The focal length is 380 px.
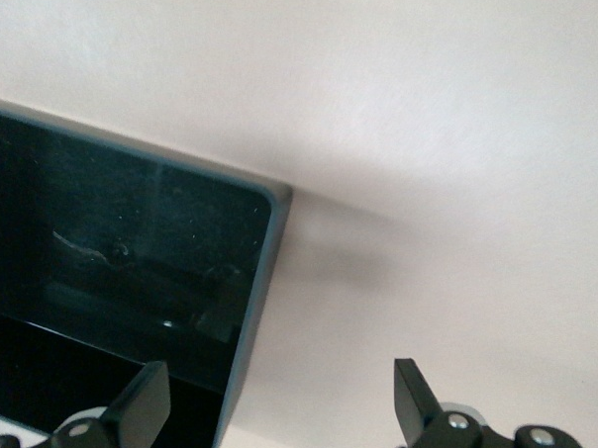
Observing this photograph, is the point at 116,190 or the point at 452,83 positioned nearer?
the point at 452,83

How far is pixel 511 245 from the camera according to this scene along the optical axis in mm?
299

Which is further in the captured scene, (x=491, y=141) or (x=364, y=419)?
(x=364, y=419)

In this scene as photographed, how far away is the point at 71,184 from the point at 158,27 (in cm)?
16.6

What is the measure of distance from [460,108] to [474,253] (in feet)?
0.378

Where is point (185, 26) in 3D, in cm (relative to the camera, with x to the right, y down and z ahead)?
(-9.3, -16.3, 31.6)

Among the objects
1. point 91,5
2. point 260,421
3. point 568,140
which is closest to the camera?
point 568,140

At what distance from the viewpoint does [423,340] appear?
329 mm

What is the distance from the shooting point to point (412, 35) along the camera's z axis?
0.284 meters

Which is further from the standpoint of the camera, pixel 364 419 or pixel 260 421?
pixel 260 421

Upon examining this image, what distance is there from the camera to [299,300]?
0.345 meters

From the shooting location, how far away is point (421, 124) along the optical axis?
0.967ft

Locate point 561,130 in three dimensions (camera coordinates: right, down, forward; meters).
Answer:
(0.194, -0.070, 0.276)

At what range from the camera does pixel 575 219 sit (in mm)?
286

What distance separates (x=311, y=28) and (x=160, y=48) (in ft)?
0.424

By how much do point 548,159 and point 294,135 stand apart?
7.72 inches

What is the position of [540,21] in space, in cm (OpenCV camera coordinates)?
(17.1, -14.4, 26.6)

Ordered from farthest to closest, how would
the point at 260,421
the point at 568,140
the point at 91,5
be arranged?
the point at 260,421 > the point at 91,5 > the point at 568,140

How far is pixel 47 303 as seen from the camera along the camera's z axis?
398 millimetres

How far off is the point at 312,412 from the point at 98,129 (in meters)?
0.332

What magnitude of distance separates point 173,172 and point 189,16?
12.9cm

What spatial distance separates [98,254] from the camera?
37.4 centimetres

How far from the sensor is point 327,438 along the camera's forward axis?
0.368 m
